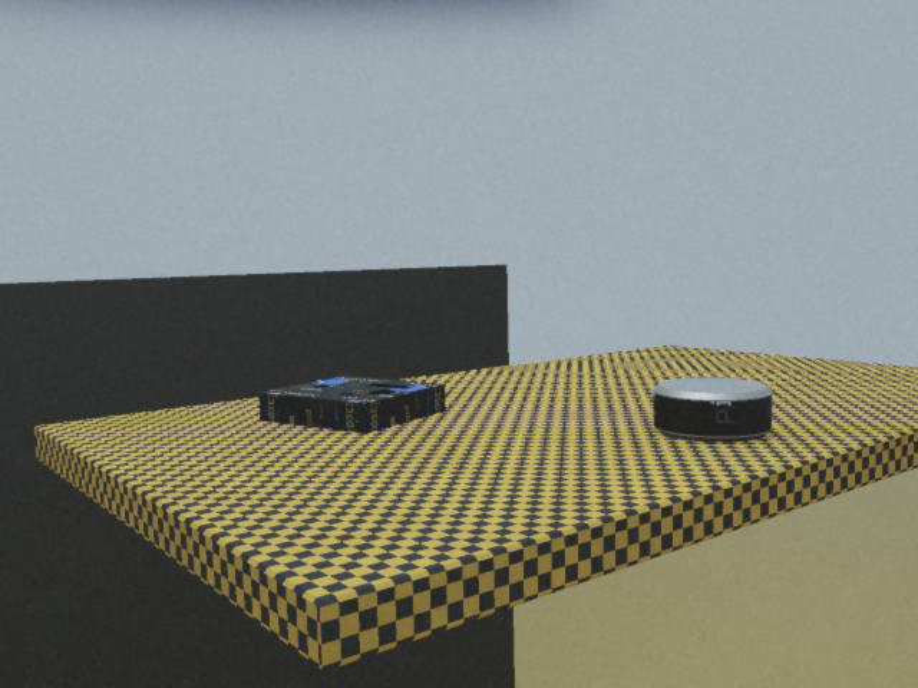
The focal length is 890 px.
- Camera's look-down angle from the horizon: 6°
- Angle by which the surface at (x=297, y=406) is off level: 90°
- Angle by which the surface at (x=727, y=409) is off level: 90°
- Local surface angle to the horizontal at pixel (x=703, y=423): 90°
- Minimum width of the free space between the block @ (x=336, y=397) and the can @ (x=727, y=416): 18.6 centimeters
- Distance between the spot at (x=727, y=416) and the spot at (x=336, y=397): 29.9 centimeters
